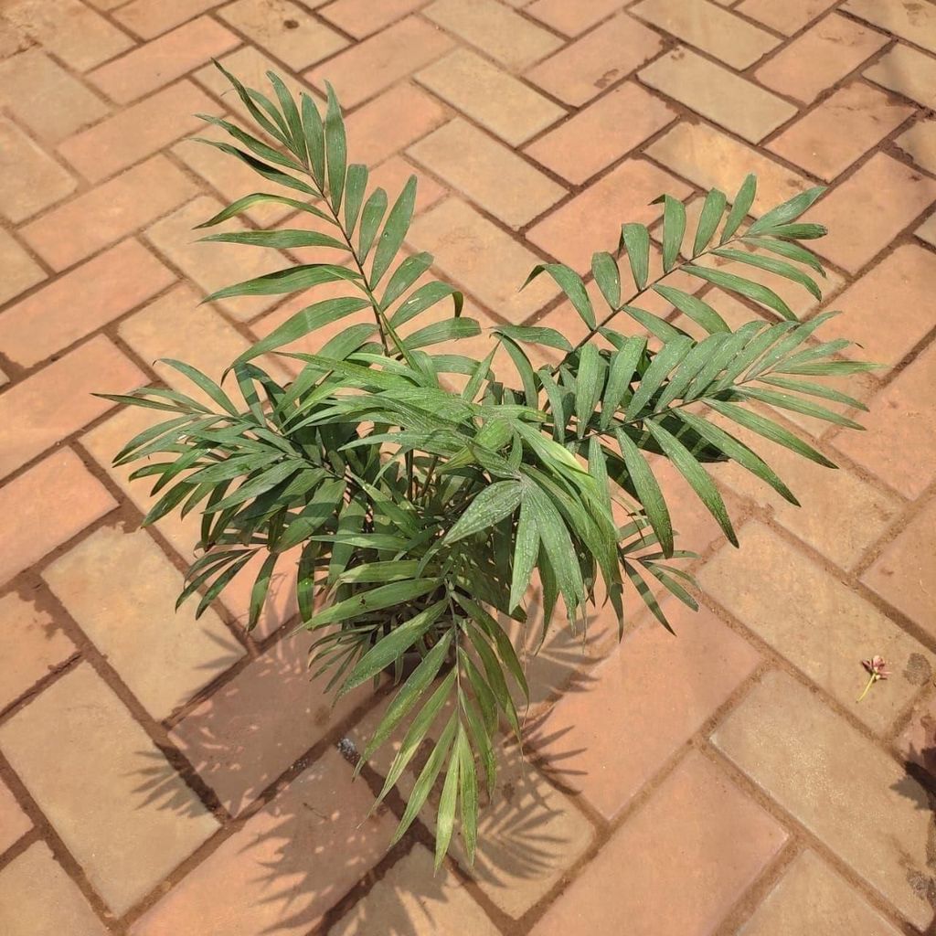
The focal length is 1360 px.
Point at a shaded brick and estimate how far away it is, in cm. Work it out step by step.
Pixel: (651, 707)
Edge pixels: (558, 781), (728, 629)
Size in the image = sqrt((728 - 558)^2 + (781 - 629)^2) = 228 px
Physical size: about 19.5 cm
Distance from the camera = focal length * physical size / size in the image = 1360 * 19.5 / 228 = 116.3 cm
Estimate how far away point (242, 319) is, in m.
1.40
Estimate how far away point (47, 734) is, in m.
1.16
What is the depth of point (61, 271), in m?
1.43
